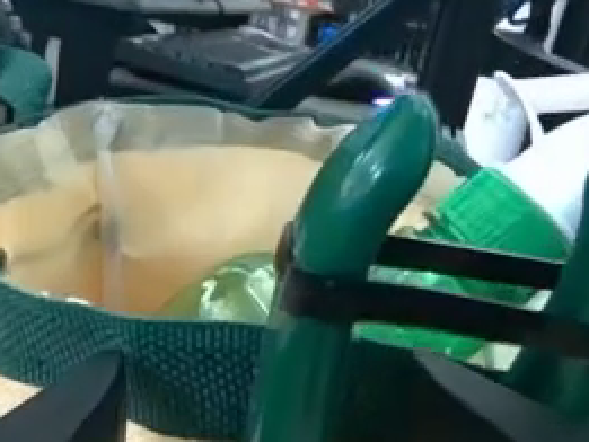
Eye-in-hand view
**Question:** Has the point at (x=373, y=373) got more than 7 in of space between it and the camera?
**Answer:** No.

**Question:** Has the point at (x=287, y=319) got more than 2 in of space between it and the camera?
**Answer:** Yes.

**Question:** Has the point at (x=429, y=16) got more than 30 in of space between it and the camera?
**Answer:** No.

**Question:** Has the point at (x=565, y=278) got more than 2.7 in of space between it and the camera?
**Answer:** Yes.

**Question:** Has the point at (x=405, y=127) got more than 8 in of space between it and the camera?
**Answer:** No.

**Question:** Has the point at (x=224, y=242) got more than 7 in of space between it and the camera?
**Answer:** Yes.

